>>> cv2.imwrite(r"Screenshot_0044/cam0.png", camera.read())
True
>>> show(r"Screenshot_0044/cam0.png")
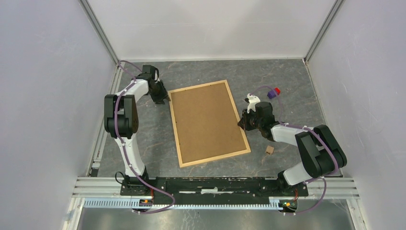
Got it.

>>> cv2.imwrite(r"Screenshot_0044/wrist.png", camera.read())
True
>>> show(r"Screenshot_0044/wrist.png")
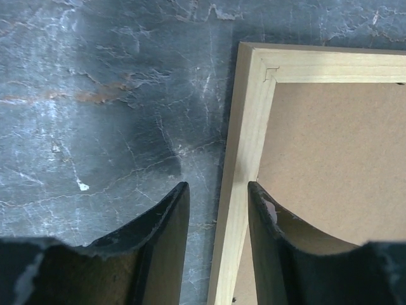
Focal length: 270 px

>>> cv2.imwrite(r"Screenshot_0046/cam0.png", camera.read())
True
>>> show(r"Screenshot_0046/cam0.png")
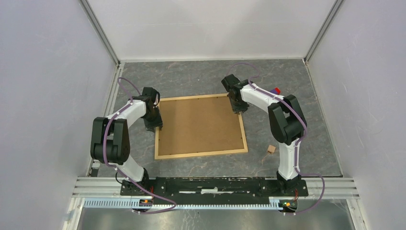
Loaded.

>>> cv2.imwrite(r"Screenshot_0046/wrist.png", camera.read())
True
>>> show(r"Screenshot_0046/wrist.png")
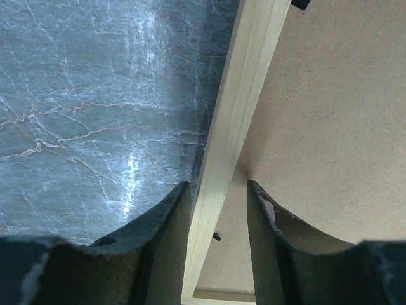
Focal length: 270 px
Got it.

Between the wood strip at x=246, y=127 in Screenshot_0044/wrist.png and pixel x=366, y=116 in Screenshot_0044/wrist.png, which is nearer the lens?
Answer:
the wood strip at x=246, y=127 in Screenshot_0044/wrist.png
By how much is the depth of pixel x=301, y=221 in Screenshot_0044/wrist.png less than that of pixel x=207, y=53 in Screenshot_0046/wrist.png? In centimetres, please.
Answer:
2.9 centimeters
